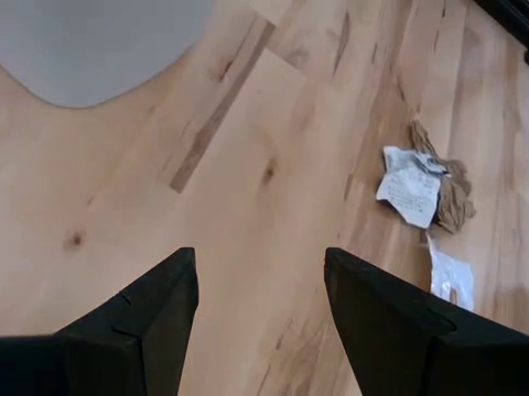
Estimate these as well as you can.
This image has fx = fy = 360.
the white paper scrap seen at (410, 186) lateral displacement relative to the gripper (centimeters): 14.7 right
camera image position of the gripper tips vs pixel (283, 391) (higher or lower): higher
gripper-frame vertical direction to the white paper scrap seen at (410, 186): down
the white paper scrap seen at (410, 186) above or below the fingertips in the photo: above
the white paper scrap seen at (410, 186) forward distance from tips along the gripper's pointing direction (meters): 0.202
